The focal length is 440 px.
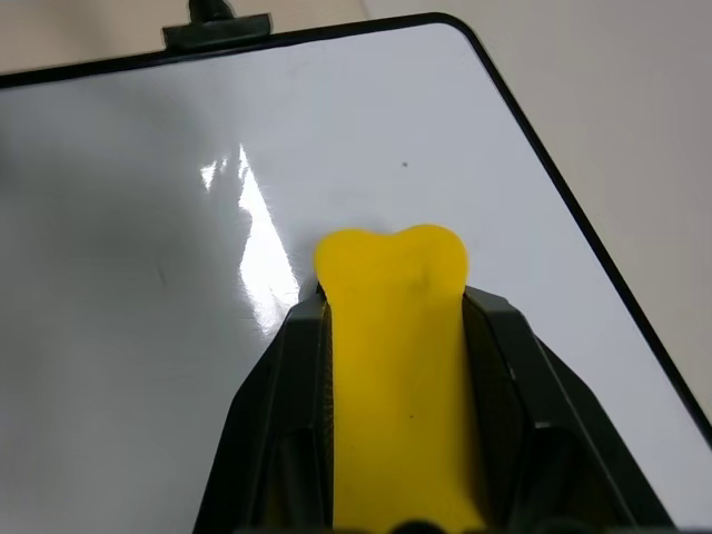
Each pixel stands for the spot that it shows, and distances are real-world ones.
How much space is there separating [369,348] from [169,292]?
0.155 ft

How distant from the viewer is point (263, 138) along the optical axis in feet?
0.380

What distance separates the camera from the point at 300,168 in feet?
0.380

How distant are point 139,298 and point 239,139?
0.047m

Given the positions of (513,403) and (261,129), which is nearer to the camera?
(513,403)

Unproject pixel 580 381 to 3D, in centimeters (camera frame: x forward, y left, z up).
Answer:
(6.8, -3.6, -1.8)

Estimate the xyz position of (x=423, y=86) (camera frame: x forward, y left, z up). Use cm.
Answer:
(12.9, -2.1, 5.3)

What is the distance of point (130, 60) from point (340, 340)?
9.0 centimetres

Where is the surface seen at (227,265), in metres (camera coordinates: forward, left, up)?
(0.105, 0.029, 0.000)

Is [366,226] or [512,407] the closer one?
[512,407]

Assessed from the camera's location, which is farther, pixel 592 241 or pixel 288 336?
pixel 592 241

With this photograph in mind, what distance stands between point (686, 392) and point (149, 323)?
0.421 ft

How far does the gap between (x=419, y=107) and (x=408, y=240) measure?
48 mm

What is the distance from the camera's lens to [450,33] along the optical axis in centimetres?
13.6

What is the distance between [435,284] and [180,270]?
58 mm

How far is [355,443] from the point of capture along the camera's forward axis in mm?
83

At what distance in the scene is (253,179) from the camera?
0.112 metres

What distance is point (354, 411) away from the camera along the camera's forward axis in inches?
3.38

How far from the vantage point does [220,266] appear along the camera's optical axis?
10.4 centimetres

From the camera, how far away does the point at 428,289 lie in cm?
9.6

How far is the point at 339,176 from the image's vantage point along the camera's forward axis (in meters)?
0.117
